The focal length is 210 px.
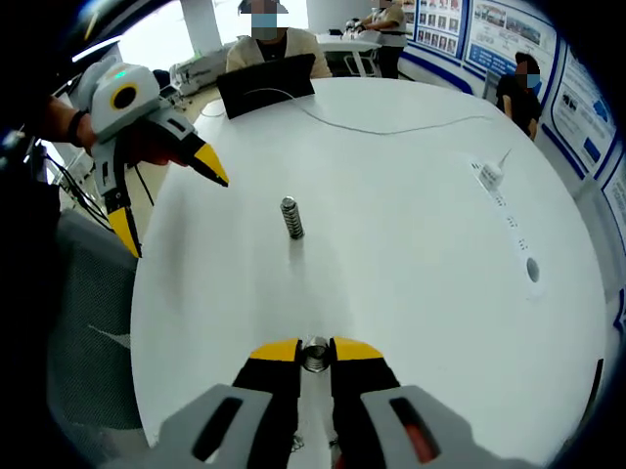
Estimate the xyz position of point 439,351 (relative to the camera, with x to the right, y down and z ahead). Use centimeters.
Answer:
(12.2, 10.9, 15.7)

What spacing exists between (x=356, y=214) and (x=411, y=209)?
7.3 cm

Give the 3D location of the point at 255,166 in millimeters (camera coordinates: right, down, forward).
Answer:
(-95, -118, 295)

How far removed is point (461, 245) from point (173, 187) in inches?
17.99

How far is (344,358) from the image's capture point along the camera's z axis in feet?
0.27

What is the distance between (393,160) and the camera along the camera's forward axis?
0.930ft

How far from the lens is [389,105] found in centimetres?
38.7

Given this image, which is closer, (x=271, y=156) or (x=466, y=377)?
(x=466, y=377)

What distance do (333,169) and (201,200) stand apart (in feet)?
0.66

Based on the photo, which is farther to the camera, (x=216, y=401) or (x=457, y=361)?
(x=457, y=361)

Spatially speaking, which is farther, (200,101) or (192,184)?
(200,101)

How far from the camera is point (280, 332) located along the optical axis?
0.18 meters

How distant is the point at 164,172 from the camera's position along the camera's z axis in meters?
1.57

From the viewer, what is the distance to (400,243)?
217 mm

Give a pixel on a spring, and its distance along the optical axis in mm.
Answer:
(290,211), 184 mm

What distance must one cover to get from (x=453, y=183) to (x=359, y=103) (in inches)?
11.34

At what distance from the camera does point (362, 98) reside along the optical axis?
0.41 m

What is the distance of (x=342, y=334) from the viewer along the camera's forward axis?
176mm
